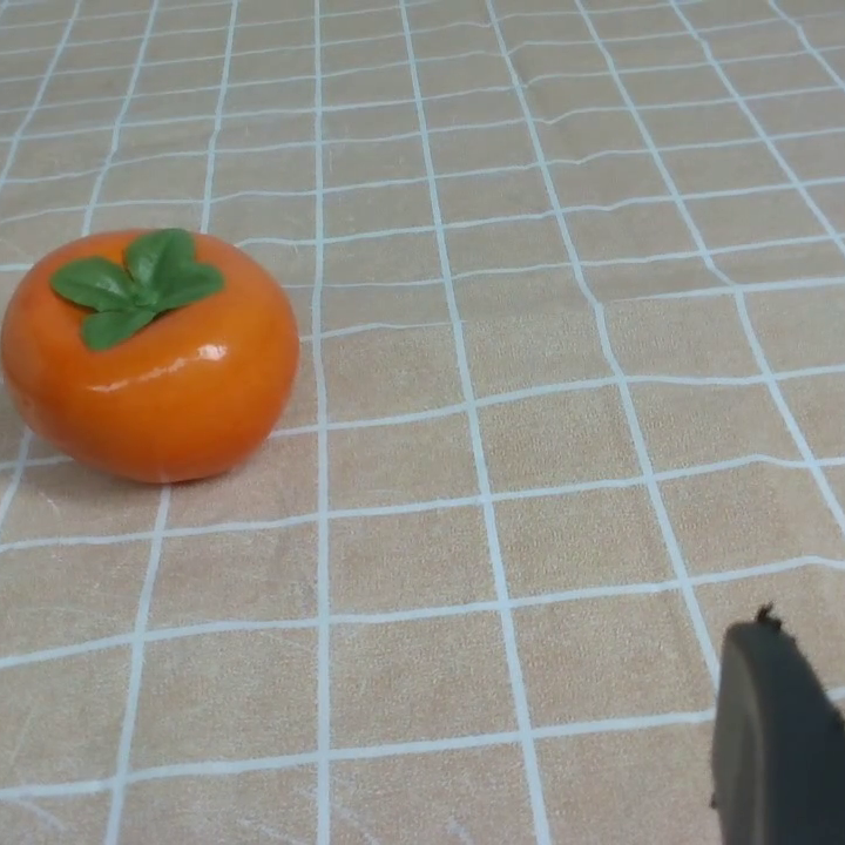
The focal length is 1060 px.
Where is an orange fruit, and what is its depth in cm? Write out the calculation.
Pixel: (150, 332)
Edge pixels: (0, 356), (298, 356)
Apparent span = 298 - 0 = 298 px
Real span ≈ 8.4 cm
Depth = focal length * real span / apparent span = 1060 * 8.4 / 298 = 29.9 cm
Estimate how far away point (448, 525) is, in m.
0.304
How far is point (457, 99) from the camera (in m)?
0.503
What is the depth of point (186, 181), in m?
0.467
